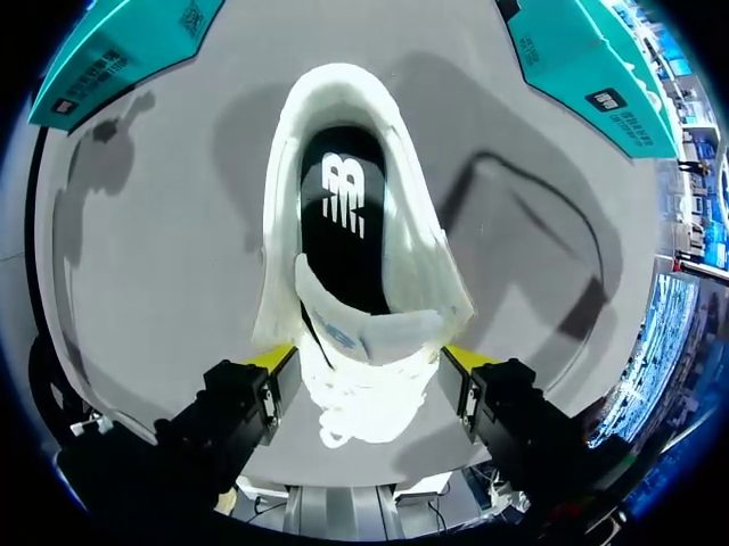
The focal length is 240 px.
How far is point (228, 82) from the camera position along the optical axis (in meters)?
0.159

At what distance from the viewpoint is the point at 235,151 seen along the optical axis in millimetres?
176

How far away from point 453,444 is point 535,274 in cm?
26.8

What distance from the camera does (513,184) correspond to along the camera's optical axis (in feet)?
0.691

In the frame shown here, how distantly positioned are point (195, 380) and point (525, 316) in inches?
15.85

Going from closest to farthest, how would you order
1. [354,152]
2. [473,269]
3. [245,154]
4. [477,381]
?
[477,381] < [354,152] < [245,154] < [473,269]

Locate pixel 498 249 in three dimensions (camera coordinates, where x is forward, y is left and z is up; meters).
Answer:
(0.220, -0.130, 0.013)

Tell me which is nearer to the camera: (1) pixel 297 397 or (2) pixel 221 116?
(2) pixel 221 116

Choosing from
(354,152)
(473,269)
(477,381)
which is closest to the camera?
(477,381)

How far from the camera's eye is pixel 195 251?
18.6 cm

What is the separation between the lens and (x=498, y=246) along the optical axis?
0.220 m

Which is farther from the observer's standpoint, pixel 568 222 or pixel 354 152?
pixel 568 222

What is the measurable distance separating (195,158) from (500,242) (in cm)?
31.3

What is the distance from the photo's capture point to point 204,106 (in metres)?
0.161

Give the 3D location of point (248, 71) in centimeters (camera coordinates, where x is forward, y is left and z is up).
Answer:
(16.0, 12.0, 19.0)

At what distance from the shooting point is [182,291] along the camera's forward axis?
190 mm

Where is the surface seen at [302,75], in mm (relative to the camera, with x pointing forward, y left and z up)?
(170, 63, 174)

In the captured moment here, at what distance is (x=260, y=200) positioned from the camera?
187mm

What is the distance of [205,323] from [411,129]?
273 mm

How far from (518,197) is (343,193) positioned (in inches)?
7.26

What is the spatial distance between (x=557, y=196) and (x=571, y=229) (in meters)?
0.051

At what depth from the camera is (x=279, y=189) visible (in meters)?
0.112

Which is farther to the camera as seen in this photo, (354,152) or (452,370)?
(354,152)
